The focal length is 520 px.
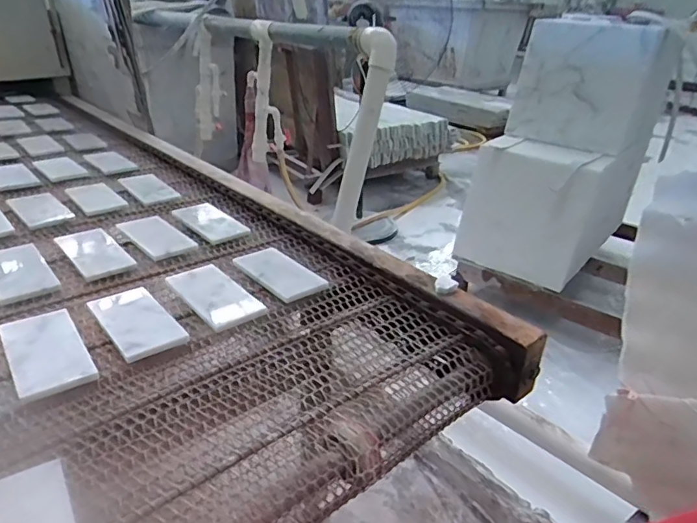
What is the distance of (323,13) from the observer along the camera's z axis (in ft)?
7.850

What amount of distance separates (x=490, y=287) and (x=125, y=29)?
1515 mm

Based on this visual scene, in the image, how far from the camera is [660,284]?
109.6cm

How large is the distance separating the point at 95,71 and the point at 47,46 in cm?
22.1

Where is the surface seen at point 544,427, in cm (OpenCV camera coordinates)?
(49.8, 42.2, 131.8)

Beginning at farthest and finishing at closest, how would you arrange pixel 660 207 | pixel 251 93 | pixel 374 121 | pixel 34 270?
pixel 251 93 > pixel 374 121 > pixel 660 207 > pixel 34 270

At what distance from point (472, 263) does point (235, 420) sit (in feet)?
5.692

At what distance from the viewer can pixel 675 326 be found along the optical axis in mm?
1162

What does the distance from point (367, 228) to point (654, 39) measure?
53.04 inches

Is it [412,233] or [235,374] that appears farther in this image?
[412,233]

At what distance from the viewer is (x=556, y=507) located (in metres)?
1.345

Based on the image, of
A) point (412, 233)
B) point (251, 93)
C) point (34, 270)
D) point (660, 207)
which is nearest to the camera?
point (34, 270)

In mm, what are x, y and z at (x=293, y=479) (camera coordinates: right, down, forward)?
(-52, 205, 488)

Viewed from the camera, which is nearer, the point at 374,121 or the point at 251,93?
the point at 374,121

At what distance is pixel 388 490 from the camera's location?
1308 mm

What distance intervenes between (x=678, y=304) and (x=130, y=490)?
3.769 feet

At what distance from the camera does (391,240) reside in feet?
8.474

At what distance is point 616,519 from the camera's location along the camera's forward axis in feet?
3.974

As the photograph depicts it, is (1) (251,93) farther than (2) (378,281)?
Yes

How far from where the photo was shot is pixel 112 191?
101.2 cm

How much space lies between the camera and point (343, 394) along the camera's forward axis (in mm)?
568

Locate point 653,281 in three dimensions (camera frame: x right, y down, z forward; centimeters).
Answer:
(63.5, 4.1, 107.8)

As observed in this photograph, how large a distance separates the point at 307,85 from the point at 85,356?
7.191 ft
